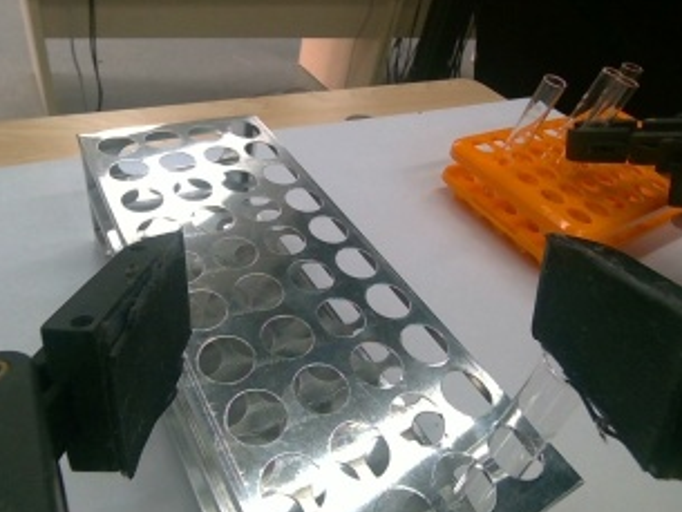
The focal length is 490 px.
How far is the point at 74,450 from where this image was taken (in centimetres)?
6.7

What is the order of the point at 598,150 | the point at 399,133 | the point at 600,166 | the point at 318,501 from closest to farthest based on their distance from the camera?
the point at 318,501, the point at 598,150, the point at 600,166, the point at 399,133

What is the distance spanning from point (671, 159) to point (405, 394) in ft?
0.825

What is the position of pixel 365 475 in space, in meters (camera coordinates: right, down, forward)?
(0.007, 0.064, 0.143)

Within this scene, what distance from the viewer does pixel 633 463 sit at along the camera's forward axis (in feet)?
0.835

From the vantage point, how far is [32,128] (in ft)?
1.290

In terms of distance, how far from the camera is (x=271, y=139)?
0.273m

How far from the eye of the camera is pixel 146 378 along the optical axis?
7.6 cm

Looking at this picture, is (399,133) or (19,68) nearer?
(399,133)

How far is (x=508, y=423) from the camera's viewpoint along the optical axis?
0.155 meters

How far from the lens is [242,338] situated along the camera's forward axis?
16.9 cm

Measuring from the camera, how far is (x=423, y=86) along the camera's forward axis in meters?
0.638

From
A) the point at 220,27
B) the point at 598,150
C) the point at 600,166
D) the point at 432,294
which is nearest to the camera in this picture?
the point at 432,294

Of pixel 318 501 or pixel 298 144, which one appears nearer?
pixel 318 501

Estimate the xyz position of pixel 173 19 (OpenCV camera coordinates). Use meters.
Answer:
(-0.498, -0.703, 1.404)

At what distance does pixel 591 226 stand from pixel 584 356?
0.882 feet

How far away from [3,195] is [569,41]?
1.301 meters

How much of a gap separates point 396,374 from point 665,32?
3.821ft

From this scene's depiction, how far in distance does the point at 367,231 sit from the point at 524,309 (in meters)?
0.117

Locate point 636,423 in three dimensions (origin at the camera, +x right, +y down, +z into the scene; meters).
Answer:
(0.045, 0.026, 0.077)

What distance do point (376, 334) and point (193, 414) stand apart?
0.237ft

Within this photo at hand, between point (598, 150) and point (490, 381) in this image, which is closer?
point (490, 381)

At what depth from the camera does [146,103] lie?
1811 mm
